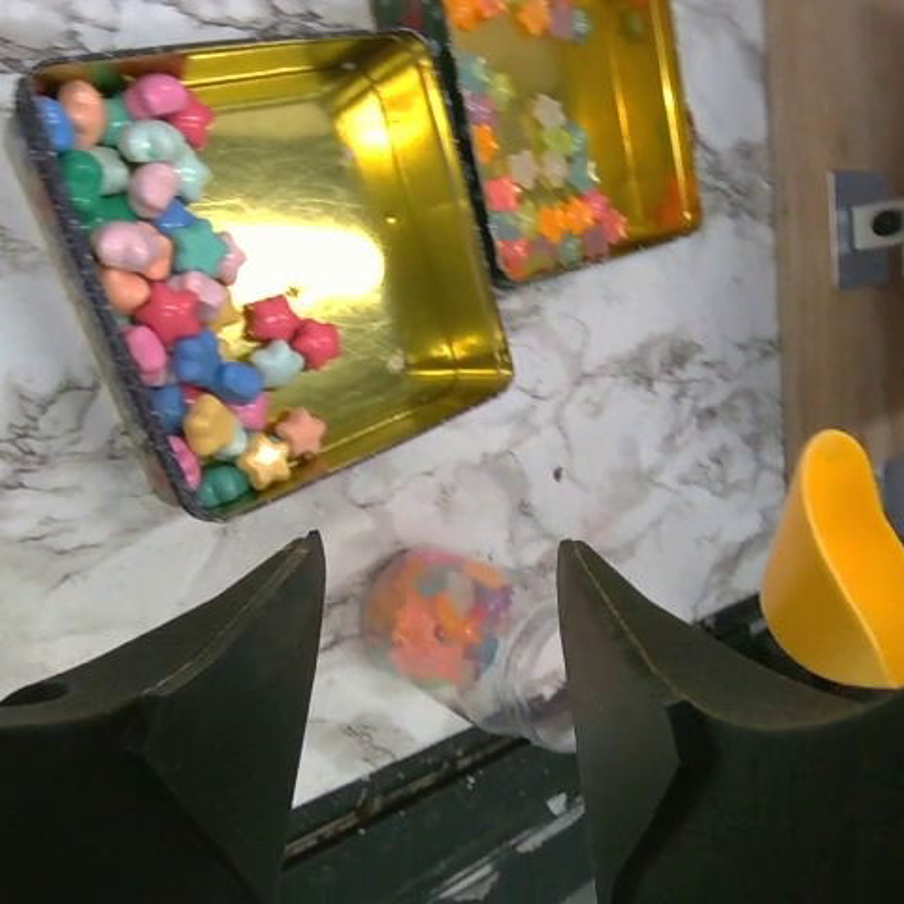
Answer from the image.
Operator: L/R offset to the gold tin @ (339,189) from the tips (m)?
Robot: From here, 0.058 m left.
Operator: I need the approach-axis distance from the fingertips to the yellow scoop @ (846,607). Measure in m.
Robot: I'd say 0.014 m.
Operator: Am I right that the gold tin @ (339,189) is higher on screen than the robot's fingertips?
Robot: Yes.
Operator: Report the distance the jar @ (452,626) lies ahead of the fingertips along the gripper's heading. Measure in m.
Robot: Close to 0.080 m.
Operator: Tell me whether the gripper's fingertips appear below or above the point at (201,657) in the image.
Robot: The gripper's fingertips appear above the point at (201,657) in the image.
